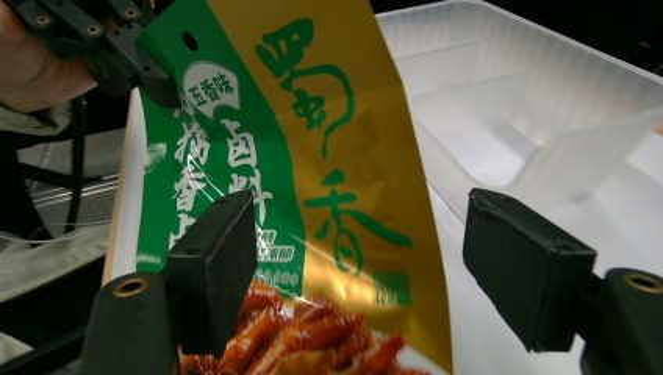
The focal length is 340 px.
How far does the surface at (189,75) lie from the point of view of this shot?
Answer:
approx. 172 millimetres
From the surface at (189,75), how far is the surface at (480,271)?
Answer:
approx. 159 millimetres
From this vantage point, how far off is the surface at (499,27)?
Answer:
approx. 338 millimetres
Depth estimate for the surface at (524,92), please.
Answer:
approx. 327 millimetres
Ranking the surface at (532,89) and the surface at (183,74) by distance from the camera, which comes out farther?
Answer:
the surface at (532,89)
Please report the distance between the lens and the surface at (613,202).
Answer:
approx. 278 millimetres
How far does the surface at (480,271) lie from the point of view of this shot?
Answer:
approx. 91 millimetres
